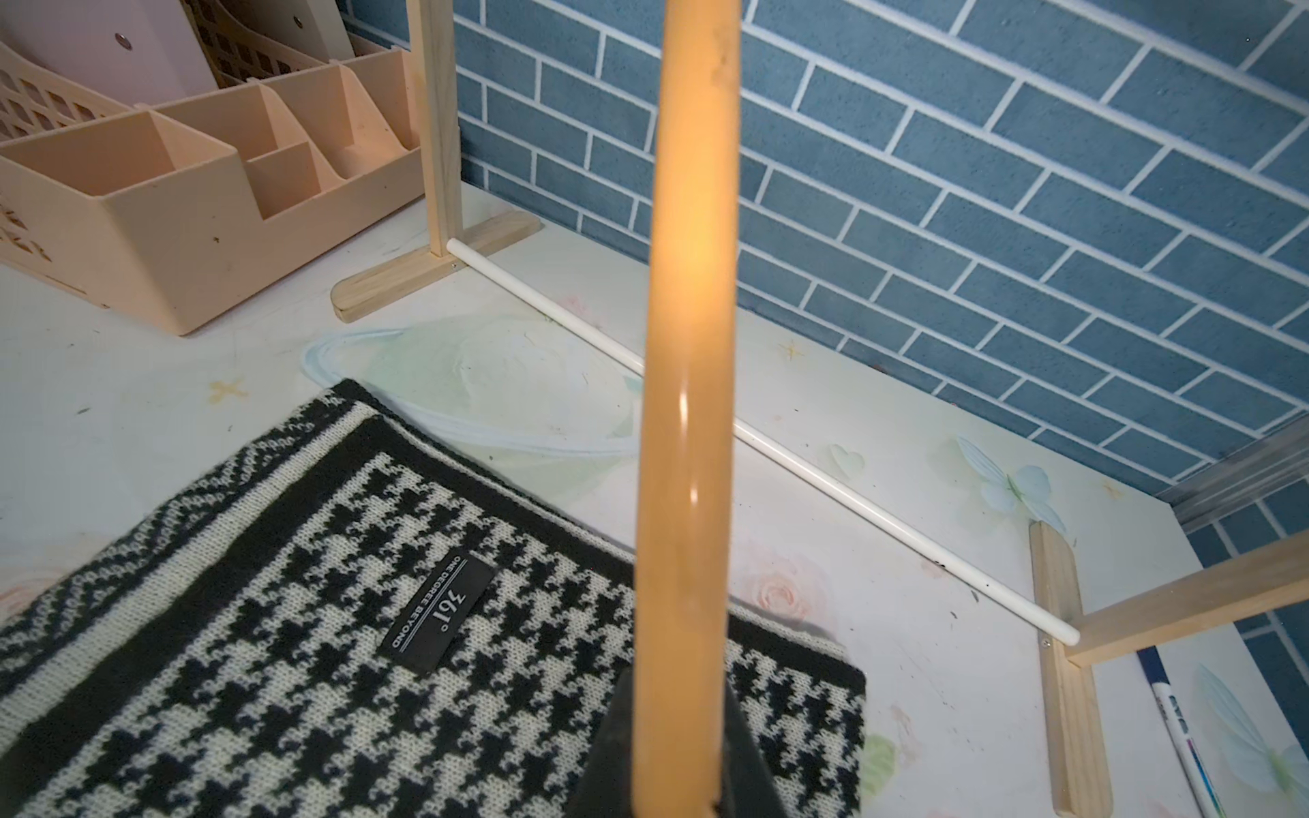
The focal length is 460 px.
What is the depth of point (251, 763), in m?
0.18
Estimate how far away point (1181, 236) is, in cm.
38.8
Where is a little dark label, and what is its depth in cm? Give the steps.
Position in the image: (425, 628)
Opposite edges: (414, 595), (460, 624)
Apparent size = √((460 − 414)² + (624 − 595)²) = 54 px
True size ≈ 2.7 cm
Depth = focal length × true size ÷ apparent size = 460 × 2.7 ÷ 54 = 23.0 cm
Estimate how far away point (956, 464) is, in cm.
46.0
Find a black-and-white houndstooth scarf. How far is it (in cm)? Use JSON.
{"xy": [202, 688], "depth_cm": 19.3}
